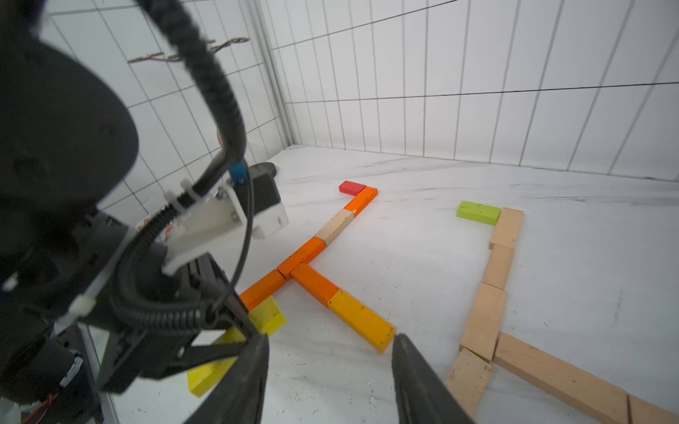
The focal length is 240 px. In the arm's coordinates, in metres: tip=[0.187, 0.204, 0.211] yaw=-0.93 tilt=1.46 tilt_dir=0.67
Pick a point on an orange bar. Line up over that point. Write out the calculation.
Orange bar: at (317, 284)
Spot straight below the gripper: below the picture
Error right in the picture: about -0.064 m
Error up in the picture: about 0.191 m
Picture right, in the arm's axes = (cos(yaw), sin(yaw)) = (cos(-0.93), sin(-0.93)) = (0.598, -0.802)
Picture up, in the arm's axes = (-sin(yaw), cos(yaw)) = (0.802, 0.598)
Move = error right * picture right + error up * picture up = -0.064 * (0.598, -0.802) + 0.191 * (0.802, 0.598) = (0.115, 0.166) m
New position = tip + move = (0.187, 0.204) + (0.115, 0.166) = (0.302, 0.370) m
Length of the move = sqrt(0.115^2 + 0.166^2) = 0.202 m
Already lined up (within 0.02 m)? 0.202 >= 0.02, so no
